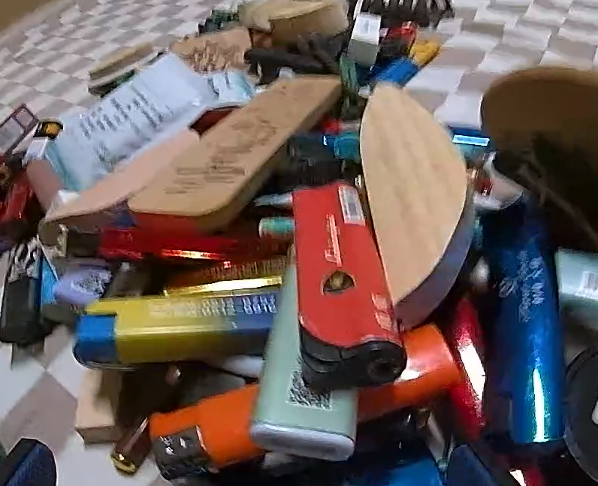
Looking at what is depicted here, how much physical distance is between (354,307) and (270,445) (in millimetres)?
35

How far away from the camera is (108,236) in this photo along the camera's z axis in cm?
13.8

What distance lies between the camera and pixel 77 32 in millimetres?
578

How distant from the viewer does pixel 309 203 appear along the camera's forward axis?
138 mm

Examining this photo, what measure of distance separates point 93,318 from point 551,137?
0.522ft

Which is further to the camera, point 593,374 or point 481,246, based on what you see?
point 481,246

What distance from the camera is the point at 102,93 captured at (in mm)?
393

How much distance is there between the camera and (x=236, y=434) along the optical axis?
106 millimetres

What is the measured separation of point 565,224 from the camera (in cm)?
15.0

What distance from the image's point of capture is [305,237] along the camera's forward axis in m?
0.125

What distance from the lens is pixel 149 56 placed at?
39.6cm

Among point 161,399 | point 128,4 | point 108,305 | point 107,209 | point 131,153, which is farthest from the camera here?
point 128,4

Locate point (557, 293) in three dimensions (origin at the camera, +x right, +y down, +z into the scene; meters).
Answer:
(0.075, 0.012, 0.120)

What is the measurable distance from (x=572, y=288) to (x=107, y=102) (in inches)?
9.70

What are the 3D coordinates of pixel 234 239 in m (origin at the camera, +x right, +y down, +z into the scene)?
(-0.022, -0.001, 0.158)

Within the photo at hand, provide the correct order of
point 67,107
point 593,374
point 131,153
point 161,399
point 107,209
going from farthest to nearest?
point 67,107
point 131,153
point 107,209
point 161,399
point 593,374

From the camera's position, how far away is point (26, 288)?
190mm

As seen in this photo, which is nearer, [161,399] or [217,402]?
[217,402]

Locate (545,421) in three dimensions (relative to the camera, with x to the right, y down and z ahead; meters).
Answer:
(0.060, 0.040, 0.094)

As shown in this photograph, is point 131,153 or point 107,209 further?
point 131,153

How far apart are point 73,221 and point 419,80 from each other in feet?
0.771

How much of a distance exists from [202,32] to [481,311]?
1.149ft

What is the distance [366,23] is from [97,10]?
53.5 centimetres
